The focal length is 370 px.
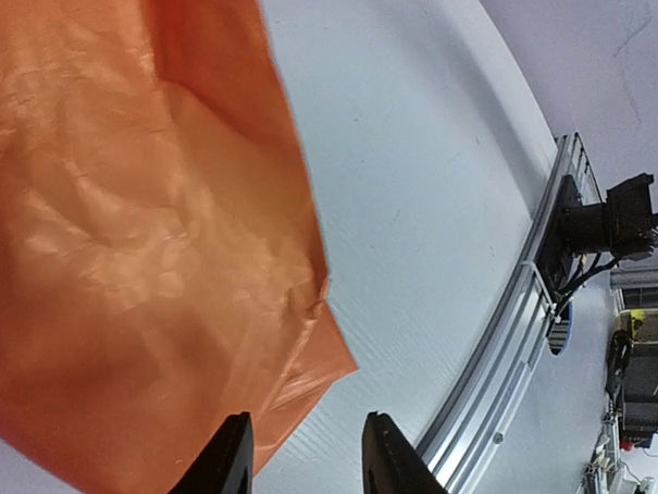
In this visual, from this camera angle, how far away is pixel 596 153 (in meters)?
0.484

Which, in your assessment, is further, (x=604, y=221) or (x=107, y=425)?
(x=604, y=221)

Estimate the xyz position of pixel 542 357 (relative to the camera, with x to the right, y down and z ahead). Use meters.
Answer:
(0.246, 0.127, 0.366)

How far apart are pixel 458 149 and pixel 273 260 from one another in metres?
0.218

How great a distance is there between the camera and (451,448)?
267mm

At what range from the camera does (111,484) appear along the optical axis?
0.132 m

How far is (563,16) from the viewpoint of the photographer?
378 mm

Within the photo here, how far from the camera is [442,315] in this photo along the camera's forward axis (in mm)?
285

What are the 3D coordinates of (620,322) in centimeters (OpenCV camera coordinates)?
(60.0, 15.7, 58.9)

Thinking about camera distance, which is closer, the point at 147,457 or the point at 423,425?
the point at 147,457

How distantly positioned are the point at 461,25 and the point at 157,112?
36.9 centimetres

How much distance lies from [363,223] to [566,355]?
37.5 cm

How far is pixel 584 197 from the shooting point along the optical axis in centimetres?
48.9

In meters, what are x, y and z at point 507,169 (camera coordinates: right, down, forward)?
(0.200, -0.086, 0.376)

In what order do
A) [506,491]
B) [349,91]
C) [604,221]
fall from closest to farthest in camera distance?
1. [349,91]
2. [506,491]
3. [604,221]

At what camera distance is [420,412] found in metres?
0.265

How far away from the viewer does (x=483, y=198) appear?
1.108 feet

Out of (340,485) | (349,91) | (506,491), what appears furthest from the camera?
(506,491)

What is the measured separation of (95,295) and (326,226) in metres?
0.140

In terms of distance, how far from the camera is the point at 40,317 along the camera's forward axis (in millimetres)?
124

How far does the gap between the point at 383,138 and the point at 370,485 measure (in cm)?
23.4

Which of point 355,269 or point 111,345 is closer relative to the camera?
point 111,345

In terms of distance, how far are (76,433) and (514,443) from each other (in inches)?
15.46
